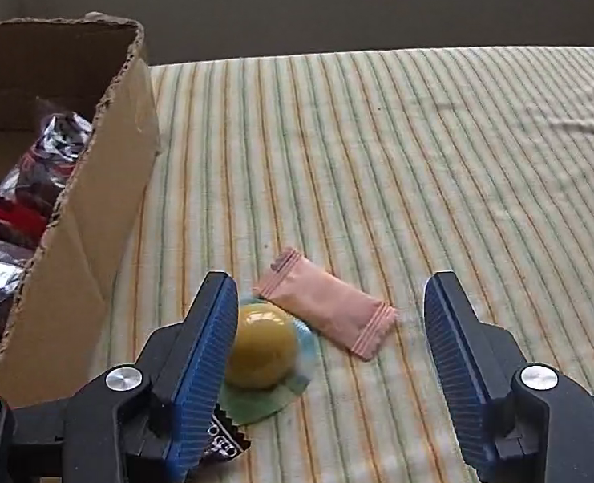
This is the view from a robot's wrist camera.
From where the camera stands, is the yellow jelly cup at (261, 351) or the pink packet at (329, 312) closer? The yellow jelly cup.
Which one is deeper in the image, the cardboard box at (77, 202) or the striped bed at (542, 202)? The striped bed.
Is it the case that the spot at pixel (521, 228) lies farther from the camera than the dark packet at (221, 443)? Yes.
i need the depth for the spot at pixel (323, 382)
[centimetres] 16.3 cm.
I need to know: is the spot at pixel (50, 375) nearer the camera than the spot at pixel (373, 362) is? Yes.
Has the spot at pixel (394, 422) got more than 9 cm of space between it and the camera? Yes.
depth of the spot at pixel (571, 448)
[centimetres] 6.1 cm.
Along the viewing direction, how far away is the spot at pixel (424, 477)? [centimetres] 13.9 cm.
